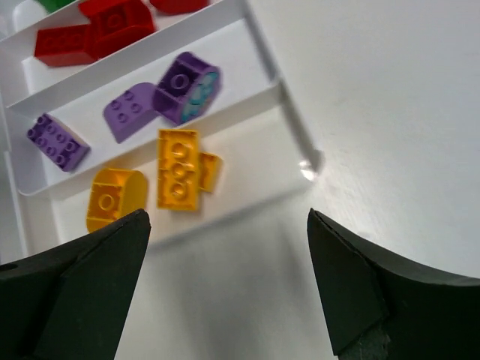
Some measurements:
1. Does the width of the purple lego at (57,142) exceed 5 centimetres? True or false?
False
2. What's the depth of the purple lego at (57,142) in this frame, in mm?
291 millimetres
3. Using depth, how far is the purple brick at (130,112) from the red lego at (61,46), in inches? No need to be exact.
5 inches
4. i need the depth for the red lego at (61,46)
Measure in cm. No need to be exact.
31 centimetres
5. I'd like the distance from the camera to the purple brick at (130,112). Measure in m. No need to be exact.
0.28 metres
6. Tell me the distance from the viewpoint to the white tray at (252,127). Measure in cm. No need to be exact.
28 centimetres
